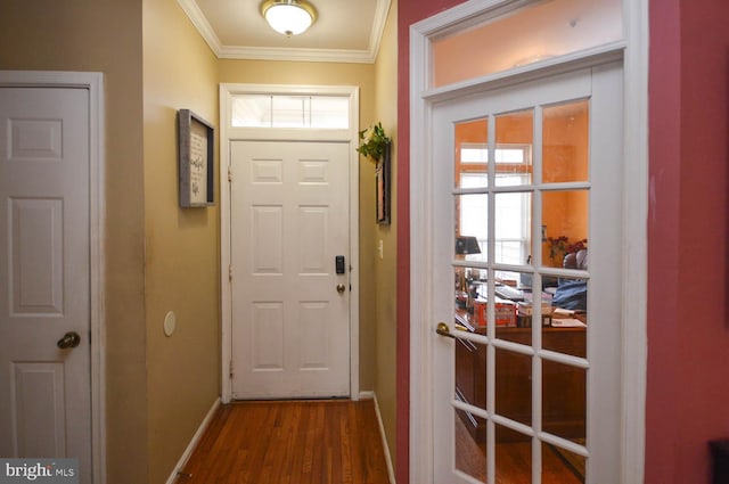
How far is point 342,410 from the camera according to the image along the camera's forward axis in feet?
8.92

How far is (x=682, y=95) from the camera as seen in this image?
1.04 metres

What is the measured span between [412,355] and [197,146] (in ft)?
5.74

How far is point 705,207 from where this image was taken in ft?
3.45

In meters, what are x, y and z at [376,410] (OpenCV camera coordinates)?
(0.09, 1.23, 2.69)

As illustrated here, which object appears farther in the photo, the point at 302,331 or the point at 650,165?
the point at 302,331

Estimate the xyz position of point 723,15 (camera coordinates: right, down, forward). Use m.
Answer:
(1.02, -0.64, 1.04)

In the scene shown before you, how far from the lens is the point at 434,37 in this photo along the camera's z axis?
5.38ft

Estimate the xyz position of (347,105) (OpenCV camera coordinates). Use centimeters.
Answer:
(-13, -105, 282)

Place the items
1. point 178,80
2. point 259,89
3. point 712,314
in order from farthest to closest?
point 259,89, point 178,80, point 712,314

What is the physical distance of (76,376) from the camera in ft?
5.51

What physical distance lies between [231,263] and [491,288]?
1975 millimetres

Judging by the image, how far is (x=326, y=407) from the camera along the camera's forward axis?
109 inches

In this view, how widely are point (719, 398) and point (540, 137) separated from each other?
0.97 metres

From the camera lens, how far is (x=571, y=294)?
1.33m

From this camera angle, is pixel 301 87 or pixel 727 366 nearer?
pixel 727 366

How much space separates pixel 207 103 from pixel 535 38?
2.07 metres

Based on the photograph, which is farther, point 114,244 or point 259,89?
point 259,89

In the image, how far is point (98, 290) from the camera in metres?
1.67

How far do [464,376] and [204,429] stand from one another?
6.00 ft

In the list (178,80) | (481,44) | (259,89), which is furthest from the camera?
(259,89)

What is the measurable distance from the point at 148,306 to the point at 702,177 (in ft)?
7.01

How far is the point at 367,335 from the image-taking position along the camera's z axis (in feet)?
9.41
